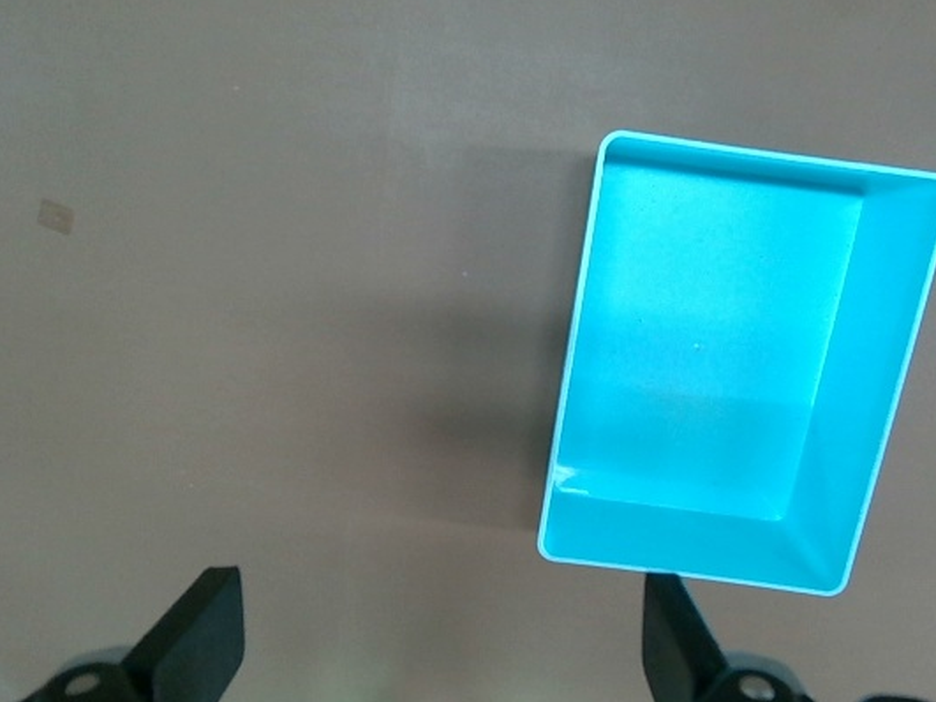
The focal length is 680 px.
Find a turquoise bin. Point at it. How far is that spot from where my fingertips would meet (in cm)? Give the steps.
Where the fingertips would meet: at (449, 589), depth ≈ 16.4 cm
Turquoise bin: at (755, 284), depth ≈ 57.2 cm
Forward = object depth − fingertip depth = 57.2 − 16.4 = 40.8 cm
Right of the fingertips ≈ 23.0 cm
Down from the fingertips ≈ -10.7 cm
Distance = √(forward² + right² + down²) = √(40.8² + 23.0² + (-10.7)²) = 48.0 cm
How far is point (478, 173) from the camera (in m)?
0.558
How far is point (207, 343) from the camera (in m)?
0.598
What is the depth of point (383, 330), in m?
0.590
